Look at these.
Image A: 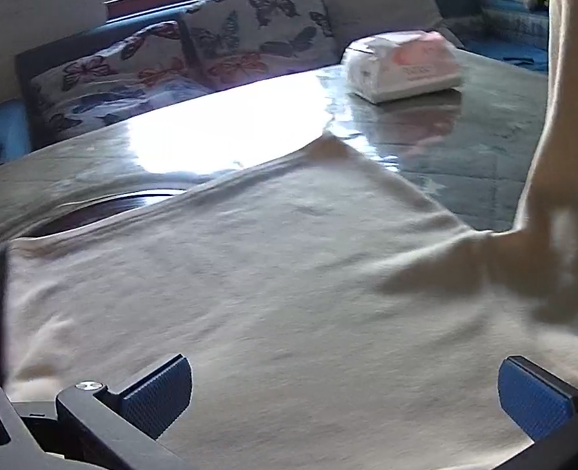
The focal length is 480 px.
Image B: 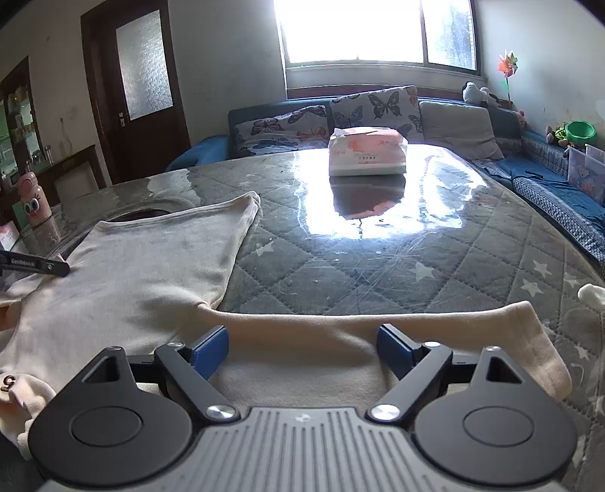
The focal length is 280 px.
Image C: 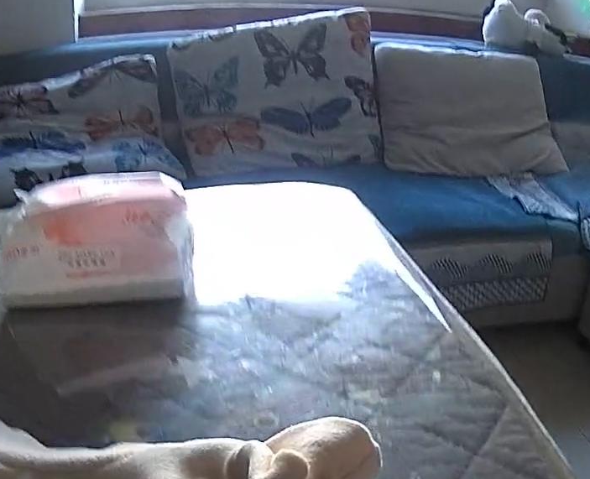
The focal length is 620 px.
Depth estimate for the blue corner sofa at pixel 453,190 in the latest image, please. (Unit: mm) 1680 mm
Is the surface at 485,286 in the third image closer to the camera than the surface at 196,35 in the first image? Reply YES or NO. YES
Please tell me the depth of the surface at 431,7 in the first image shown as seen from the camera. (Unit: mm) 2054 mm
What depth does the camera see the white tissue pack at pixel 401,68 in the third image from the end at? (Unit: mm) 492 mm
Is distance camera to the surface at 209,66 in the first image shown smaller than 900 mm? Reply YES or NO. NO
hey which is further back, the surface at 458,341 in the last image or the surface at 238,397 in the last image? The surface at 458,341 in the last image
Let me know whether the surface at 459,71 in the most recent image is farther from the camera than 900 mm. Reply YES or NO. YES
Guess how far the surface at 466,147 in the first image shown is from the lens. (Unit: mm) 386 mm
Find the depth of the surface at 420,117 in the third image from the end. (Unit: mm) 457 mm
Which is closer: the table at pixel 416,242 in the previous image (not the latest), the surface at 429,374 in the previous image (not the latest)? The surface at 429,374 in the previous image (not the latest)
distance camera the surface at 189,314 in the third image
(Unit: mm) 367 mm
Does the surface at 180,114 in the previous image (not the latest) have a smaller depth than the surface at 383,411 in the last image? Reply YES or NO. NO
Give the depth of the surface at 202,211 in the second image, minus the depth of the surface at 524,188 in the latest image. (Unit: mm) -1352 mm
